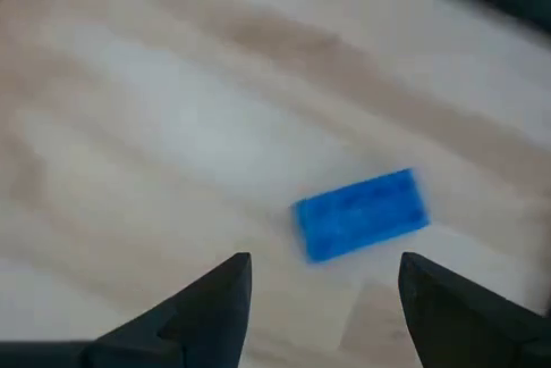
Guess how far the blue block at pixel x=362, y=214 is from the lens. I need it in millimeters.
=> 187
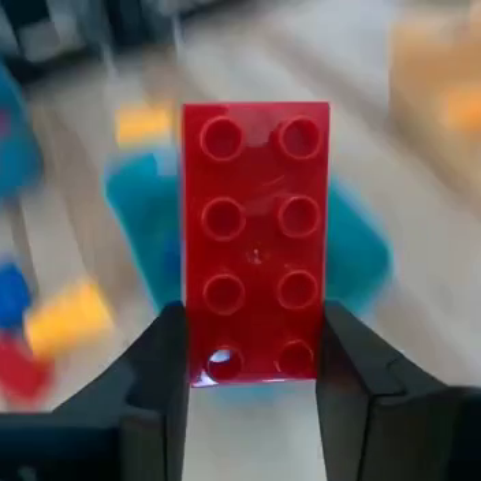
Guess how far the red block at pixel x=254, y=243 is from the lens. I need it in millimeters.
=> 94
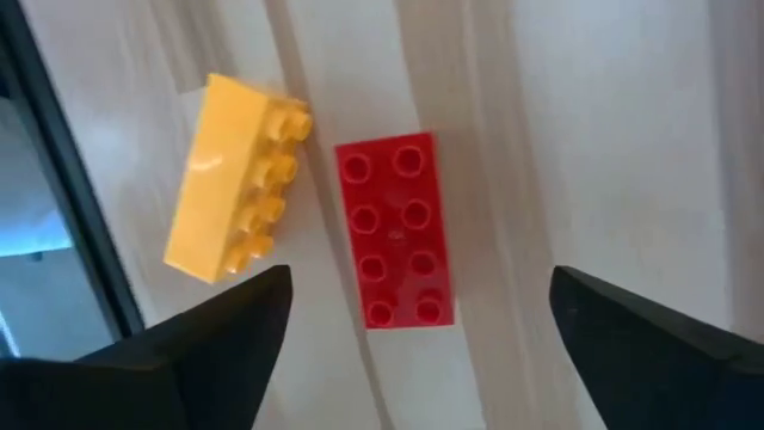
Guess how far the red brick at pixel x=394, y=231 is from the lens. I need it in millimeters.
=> 117
